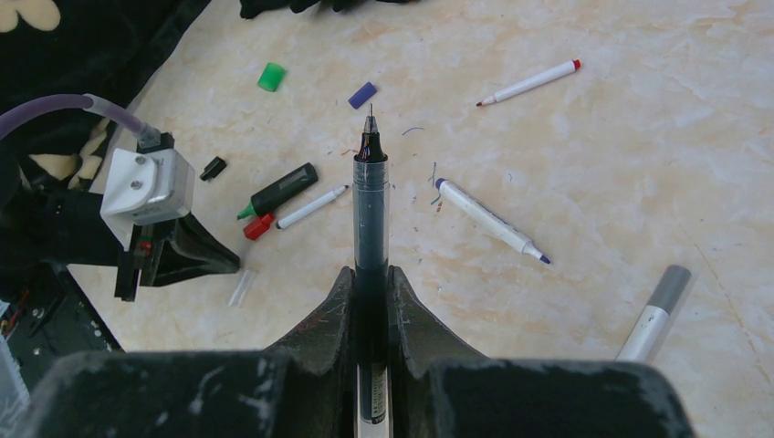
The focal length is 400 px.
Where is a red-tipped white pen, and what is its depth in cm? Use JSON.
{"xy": [568, 67], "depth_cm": 32.5}
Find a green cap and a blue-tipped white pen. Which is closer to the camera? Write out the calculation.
Green cap: pixel (275, 72), depth ~ 47.4 cm
Blue-tipped white pen: pixel (501, 228), depth ~ 30.3 cm
Compare the depths: 30.3 < 47.4
Closer to the camera: blue-tipped white pen
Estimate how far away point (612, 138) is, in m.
0.30
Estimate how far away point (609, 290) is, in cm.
26.7
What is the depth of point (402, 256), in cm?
33.7
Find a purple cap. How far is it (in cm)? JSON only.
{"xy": [366, 91], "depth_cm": 40.8}
